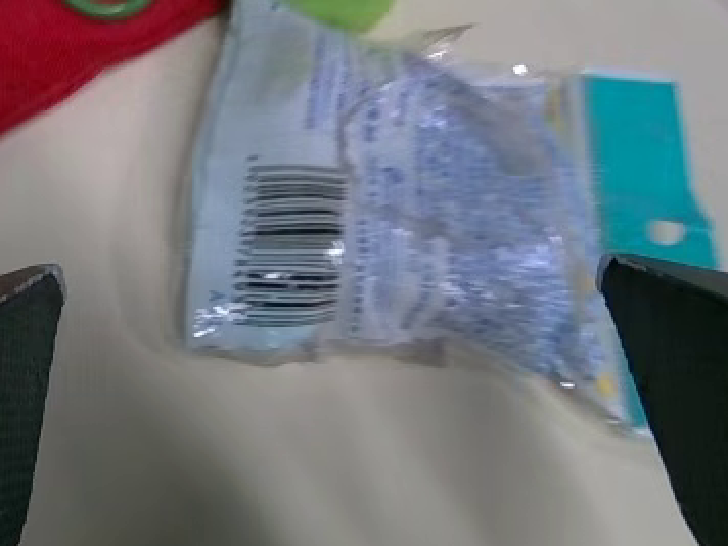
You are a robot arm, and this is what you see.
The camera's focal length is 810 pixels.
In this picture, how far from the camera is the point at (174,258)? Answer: Roughly 12.5 centimetres from the viewpoint.
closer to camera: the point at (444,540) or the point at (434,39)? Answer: The point at (444,540) is nearer.
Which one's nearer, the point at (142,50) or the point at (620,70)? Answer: The point at (142,50) is in front.
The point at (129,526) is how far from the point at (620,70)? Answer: 13.8 centimetres or so.
